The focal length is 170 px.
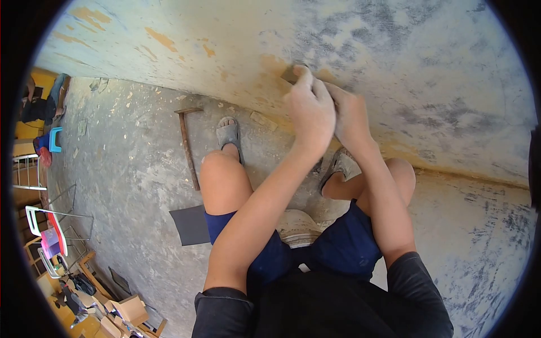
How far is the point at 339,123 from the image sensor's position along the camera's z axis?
262mm

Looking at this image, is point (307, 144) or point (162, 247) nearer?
point (307, 144)

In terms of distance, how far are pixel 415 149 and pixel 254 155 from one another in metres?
0.670

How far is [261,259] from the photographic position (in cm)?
33.4

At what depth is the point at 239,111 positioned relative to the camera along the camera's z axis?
0.790 meters

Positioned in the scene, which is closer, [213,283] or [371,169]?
[213,283]

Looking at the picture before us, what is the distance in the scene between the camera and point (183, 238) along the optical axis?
0.831 meters

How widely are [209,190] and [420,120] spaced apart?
0.436 meters

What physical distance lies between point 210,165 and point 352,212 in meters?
0.356

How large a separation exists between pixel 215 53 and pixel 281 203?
1.125 feet

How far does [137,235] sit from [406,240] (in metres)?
1.397

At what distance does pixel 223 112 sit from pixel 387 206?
0.782 meters

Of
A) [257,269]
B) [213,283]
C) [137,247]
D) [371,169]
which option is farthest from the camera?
[137,247]

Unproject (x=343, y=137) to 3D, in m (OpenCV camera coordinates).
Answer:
(0.109, -0.053, 0.271)

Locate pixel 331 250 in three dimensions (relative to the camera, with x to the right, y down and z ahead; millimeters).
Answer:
(136, 206, 392)

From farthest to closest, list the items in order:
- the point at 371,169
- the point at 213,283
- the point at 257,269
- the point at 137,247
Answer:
the point at 137,247 > the point at 257,269 > the point at 371,169 > the point at 213,283

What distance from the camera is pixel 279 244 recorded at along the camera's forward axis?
1.309 feet

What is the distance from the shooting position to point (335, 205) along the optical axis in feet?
2.834

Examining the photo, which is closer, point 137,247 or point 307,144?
point 307,144

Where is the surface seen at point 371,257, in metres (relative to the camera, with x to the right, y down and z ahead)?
(0.229, 0.214, 0.337)

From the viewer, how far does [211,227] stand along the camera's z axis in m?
0.317

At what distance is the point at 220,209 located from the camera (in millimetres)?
297

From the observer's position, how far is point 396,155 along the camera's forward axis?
55.0 centimetres
